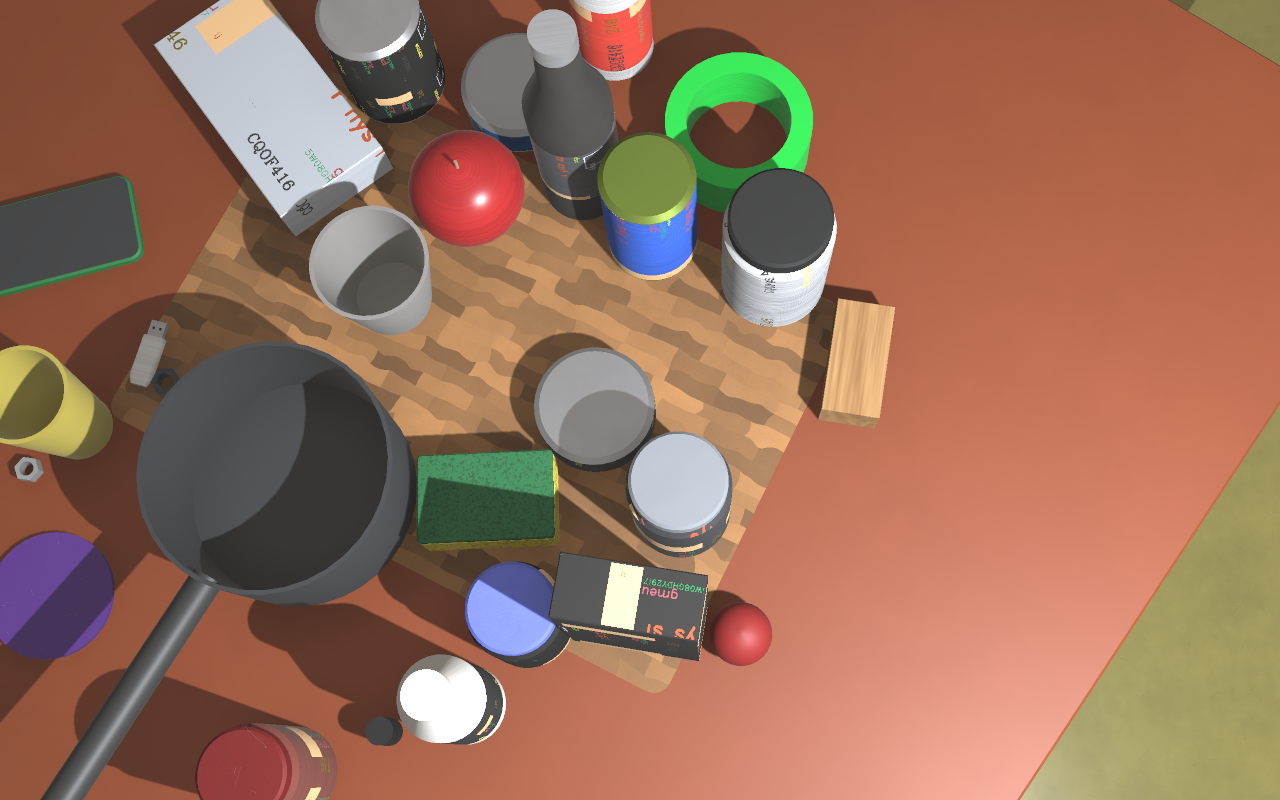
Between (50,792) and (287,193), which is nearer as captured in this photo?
(50,792)

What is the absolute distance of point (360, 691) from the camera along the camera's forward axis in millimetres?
993

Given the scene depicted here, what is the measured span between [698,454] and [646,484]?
3.8cm

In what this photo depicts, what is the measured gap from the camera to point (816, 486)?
39.89 inches

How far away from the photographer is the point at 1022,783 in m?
0.96

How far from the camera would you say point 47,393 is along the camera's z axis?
102.6 centimetres

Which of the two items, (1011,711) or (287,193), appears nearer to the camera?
(1011,711)

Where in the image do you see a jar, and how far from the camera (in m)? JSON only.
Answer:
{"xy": [777, 246], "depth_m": 0.924}

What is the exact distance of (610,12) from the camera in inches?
39.27

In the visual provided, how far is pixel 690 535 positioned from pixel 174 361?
0.42m

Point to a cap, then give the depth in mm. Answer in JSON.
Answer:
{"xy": [384, 731], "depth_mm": 954}

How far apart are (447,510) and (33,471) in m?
0.31

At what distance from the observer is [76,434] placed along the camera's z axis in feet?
3.24

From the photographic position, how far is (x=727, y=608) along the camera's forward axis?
37.92 inches

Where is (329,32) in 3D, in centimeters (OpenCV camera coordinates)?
(-21.7, -25.6, 99.6)

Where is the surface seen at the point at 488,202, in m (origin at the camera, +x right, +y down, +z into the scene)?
(-0.107, -0.139, 1.005)

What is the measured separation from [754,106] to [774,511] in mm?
312

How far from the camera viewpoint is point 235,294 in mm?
1069

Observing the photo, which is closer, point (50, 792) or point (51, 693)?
point (50, 792)
